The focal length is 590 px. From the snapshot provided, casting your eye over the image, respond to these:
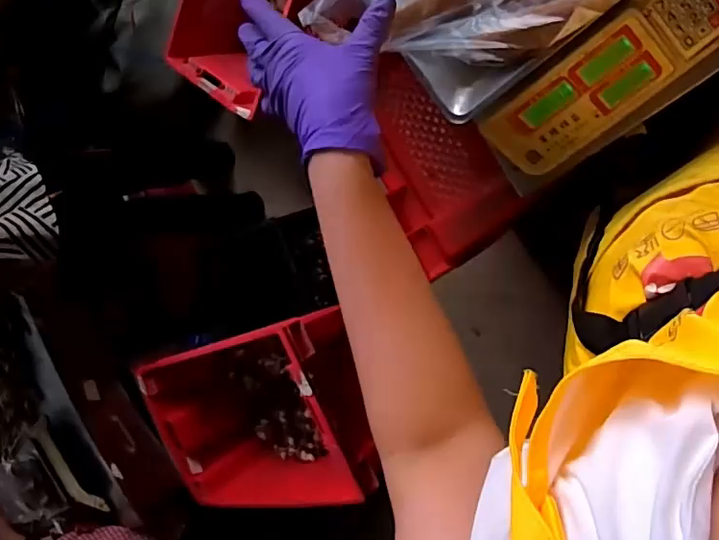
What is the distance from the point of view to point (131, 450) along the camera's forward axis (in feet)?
5.157

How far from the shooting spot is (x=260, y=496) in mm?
1769

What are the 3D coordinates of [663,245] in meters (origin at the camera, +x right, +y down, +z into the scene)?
(0.201, -0.011, 0.358)

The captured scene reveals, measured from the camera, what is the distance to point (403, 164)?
0.980m

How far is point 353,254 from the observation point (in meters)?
0.401

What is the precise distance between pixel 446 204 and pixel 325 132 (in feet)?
1.864

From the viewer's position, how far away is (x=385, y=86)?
1.002 metres

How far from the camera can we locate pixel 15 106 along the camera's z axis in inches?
65.97

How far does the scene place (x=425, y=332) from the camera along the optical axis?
39.2cm

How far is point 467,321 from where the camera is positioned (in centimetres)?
170.9

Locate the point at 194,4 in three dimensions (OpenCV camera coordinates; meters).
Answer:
(-0.522, -0.757, 1.592)

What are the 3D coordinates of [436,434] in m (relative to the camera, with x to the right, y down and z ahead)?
(0.046, 0.107, 0.370)

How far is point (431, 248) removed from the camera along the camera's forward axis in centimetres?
94.4
